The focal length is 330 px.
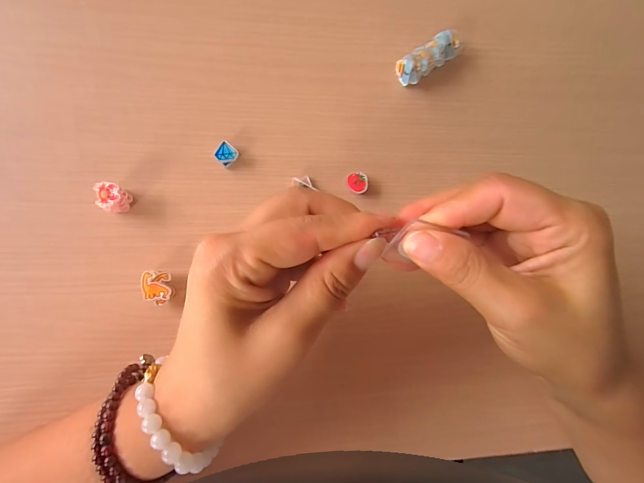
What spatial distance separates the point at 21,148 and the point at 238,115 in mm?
132

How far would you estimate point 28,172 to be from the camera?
201mm

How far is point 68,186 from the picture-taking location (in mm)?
204

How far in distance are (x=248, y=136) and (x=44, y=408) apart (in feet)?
0.664

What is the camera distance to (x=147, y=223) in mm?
208

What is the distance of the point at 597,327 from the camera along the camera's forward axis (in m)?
0.132

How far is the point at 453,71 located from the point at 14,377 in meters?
0.343

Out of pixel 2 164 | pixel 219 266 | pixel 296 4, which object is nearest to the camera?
pixel 219 266

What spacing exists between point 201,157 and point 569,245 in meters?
0.202

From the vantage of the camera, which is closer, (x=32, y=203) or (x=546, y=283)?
(x=546, y=283)

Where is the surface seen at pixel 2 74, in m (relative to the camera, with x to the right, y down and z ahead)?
(-0.201, -0.106, 0.208)

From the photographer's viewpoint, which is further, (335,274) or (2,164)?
(2,164)

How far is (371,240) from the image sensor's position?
14.0 centimetres

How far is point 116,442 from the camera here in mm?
135

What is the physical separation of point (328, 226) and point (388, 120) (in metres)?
0.134

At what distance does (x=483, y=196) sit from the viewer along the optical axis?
135 mm

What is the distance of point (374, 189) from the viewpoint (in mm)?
224

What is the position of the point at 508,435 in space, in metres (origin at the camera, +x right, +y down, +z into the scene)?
(0.131, 0.136, 0.232)

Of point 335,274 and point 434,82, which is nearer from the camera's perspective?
point 335,274

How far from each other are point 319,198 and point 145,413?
116 mm

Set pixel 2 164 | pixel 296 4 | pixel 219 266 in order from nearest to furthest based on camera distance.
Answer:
1. pixel 219 266
2. pixel 2 164
3. pixel 296 4

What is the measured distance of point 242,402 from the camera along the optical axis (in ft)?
0.435

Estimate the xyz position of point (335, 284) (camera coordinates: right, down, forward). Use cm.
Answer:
(0.6, 1.8, 13.8)
